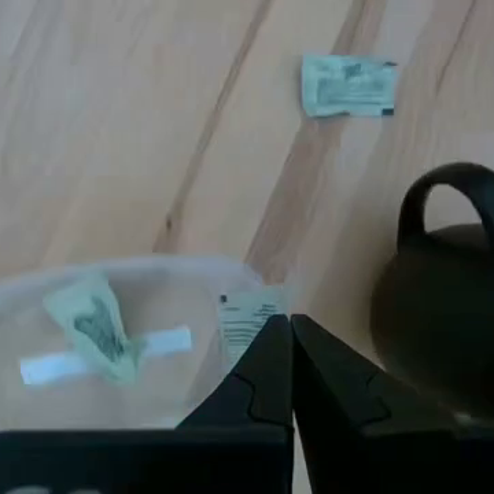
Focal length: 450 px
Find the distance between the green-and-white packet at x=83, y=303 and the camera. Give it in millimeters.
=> about 214 millimeters
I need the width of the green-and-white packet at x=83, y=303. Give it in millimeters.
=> about 26 millimeters
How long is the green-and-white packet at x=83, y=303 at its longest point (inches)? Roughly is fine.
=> about 2 inches
